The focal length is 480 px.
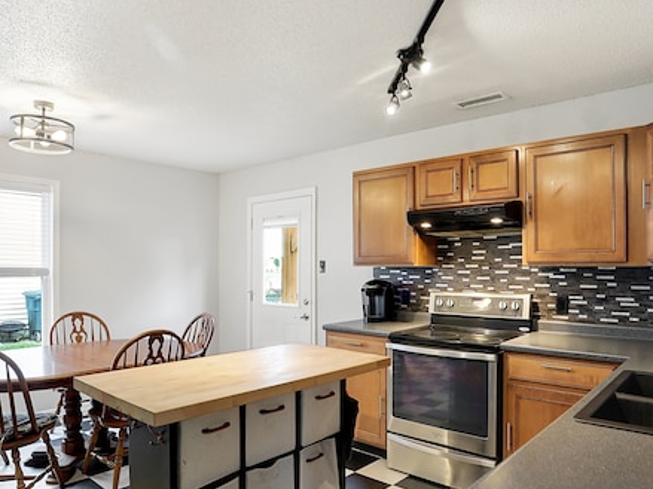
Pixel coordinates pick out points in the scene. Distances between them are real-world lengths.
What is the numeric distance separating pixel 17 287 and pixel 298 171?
2.59 metres

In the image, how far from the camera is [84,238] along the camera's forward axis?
4.37 metres

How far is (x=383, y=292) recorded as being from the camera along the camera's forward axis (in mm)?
3561

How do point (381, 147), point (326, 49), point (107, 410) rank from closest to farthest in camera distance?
point (326, 49), point (107, 410), point (381, 147)

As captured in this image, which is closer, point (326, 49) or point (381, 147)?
point (326, 49)

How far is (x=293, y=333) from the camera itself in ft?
14.8

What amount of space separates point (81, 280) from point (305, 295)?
79.0 inches

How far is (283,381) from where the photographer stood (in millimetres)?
1709

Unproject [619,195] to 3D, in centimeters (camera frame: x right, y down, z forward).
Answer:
(155, -26, 247)

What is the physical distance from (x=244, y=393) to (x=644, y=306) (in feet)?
7.60

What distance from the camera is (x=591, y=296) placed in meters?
2.79

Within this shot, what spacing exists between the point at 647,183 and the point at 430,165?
4.20 feet

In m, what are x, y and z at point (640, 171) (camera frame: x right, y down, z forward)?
(1.62, -0.37, 2.42)

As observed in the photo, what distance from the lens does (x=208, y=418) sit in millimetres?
1635

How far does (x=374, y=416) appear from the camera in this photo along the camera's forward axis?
10.3ft

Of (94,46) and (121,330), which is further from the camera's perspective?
(121,330)

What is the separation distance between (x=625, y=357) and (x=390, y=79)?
1.87 m

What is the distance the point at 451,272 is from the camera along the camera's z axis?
3421 mm

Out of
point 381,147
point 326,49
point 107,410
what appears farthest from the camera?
point 381,147

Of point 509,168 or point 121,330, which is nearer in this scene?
point 509,168

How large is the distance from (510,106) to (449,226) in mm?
871

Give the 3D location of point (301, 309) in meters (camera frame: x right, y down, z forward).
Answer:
(-0.23, 0.62, 4.47)

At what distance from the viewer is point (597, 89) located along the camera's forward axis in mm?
2802
